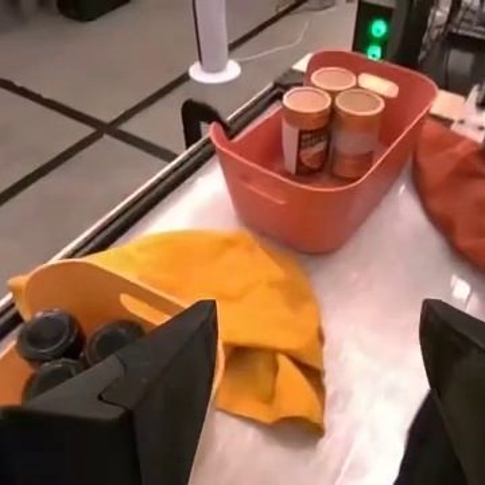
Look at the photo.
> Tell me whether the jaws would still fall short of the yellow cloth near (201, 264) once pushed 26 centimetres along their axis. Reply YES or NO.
YES
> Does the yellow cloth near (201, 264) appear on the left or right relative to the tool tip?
left
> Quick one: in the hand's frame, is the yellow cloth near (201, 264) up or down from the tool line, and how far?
down 11.9 centimetres
